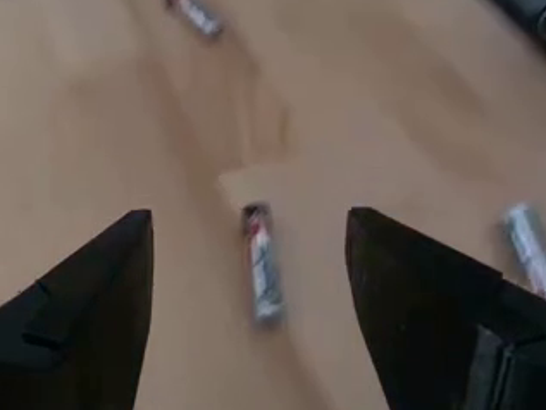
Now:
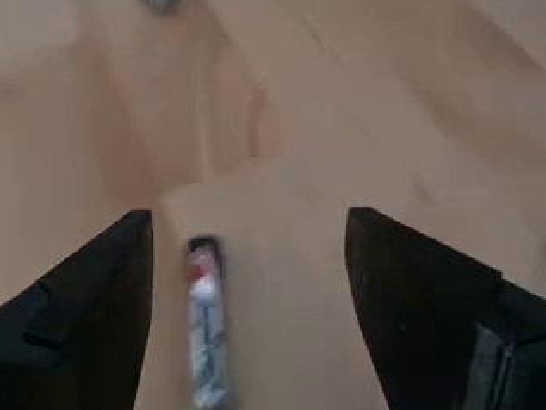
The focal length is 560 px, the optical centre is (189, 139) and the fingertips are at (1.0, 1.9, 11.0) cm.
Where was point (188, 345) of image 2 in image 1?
[251, 276]
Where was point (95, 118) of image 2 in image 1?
[160, 116]
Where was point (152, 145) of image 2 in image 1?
[206, 140]
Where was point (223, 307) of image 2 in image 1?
[274, 253]
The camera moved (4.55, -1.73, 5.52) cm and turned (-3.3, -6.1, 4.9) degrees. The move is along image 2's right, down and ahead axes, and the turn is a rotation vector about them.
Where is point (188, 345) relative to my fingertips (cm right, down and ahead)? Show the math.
In image 1: (251, 276)
Lens distortion: small
Corrected for the turn = (251, 276) rotated by (3.3, 6.1, -4.9) degrees = (321, 236)
Disparity in x = 321 - 188 = 133 px
Pixels from centre = 321 - 189 = 132 px
Depth = (focal length * move right - pixels from centre * move ahead) / disparity = (560 * 4.55 - 132 * 5.52) / 133 = (2548 - 728.64) / 133 = 1819.36 / 133 = 13.7 cm
Right of the camera = (x - centre x) * depth / focal length = (188 - 189) * 13.7 / 560 = 0.0 cm
Down from the camera = (y - centre y) * depth / focal length = (345 - 139) * 13.7 / 560 = 5.0 cm
From the fingertips = (right, down, depth) - fingertips = (0.0, 5.0, 13.7) - (1.0, 1.9, 11.0) = (-1.0, 3.1, 2.7) cm
If I closed now, would that point be between the fingertips? no
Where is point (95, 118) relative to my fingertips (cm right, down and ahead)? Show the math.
In image 1: (160, 116)
Lens distortion: small
Corrected for the turn = (160, 116) rotated by (3.3, 6.1, -4.9) degrees = (216, 84)
Disparity in x = 216 - 95 = 121 px
Pixels from centre = 216 - 189 = 27 px
Depth = (focal length * move right - pixels from centre * move ahead) / disparity = (560 * 4.55 - 27 * 5.52) / 121 = (2548 - 149.04) / 121 = 2398.96 / 121 = 19.8 cm
Right of the camera = (x - centre x) * depth / focal length = (95 - 189) * 19.8 / 560 = -3.3 cm
Down from the camera = (y - centre y) * depth / focal length = (118 - 139) * 19.8 / 560 = -0.7 cm
From the fingertips = (right, down, depth) - fingertips = (-3.3, -0.7, 19.8) - (1.0, 1.9, 11.0) = (-4.3, -2.6, 8.8) cm
If I closed now, would that point be between the fingertips? no
